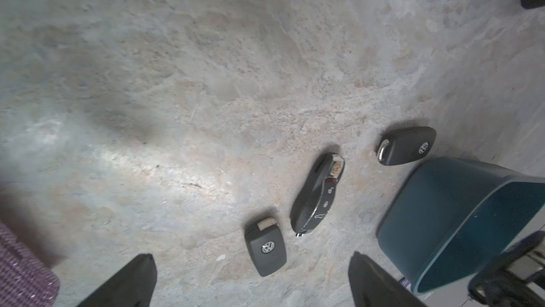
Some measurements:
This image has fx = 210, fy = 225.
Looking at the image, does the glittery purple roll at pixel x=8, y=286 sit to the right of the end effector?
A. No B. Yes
A
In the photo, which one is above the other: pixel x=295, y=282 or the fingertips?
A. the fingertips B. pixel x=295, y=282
A
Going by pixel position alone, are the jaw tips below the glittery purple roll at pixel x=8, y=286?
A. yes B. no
B
